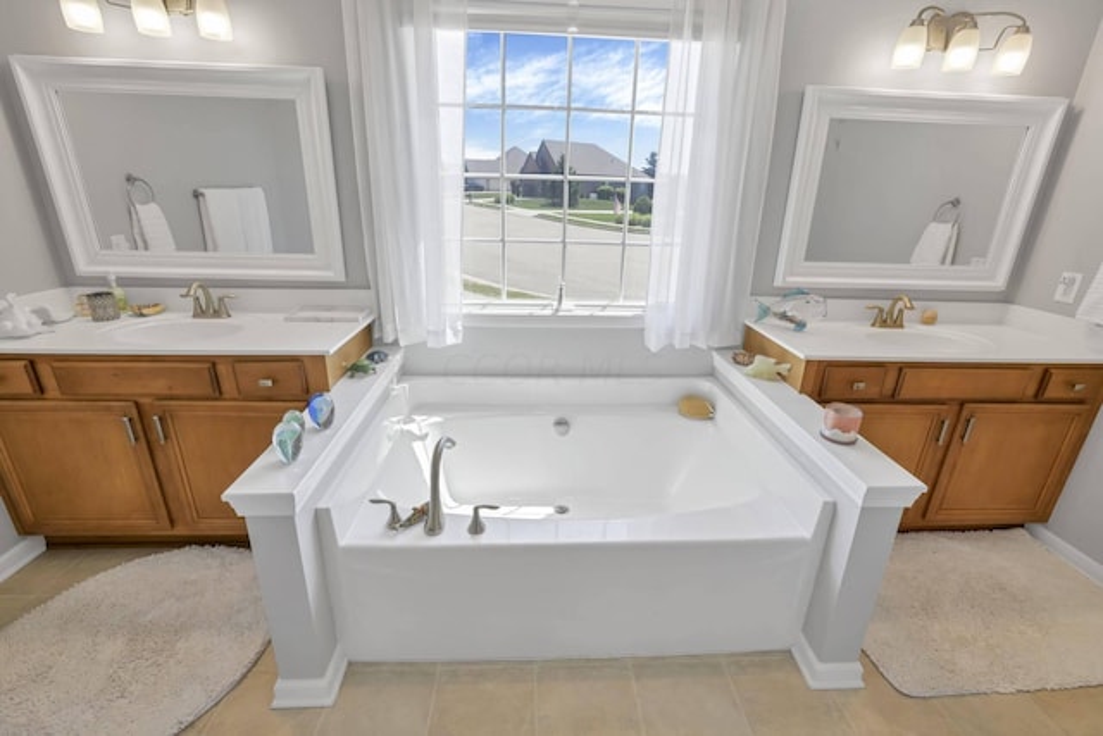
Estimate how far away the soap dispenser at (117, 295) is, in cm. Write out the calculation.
Opposite edges: (109, 273), (125, 311)
Physical size ≈ 17.6 cm
Apparent size = sqrt((125 - 109)^2 + (311 - 273)^2) = 41 px
Focal length ≈ 490 px
Depth = focal length * physical size / apparent size = 490 * 17.6 / 41 = 210.3 cm
